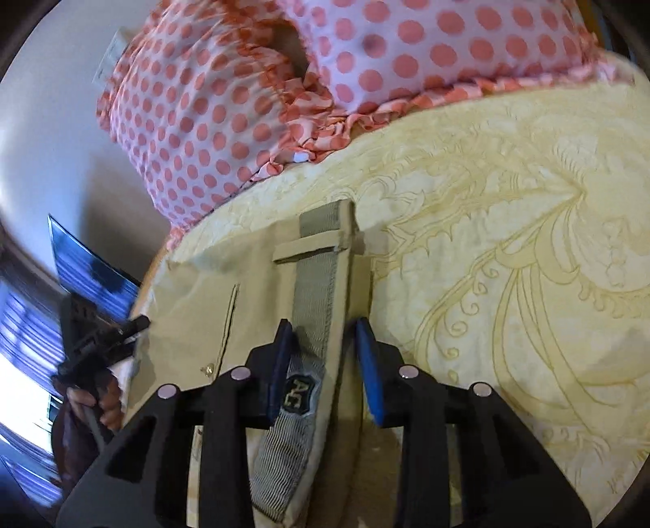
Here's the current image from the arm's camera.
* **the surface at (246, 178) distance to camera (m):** 0.36
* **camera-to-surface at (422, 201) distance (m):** 0.15
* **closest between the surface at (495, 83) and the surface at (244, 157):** surface at (495, 83)
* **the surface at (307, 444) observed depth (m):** 0.08
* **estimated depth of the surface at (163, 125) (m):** 0.32
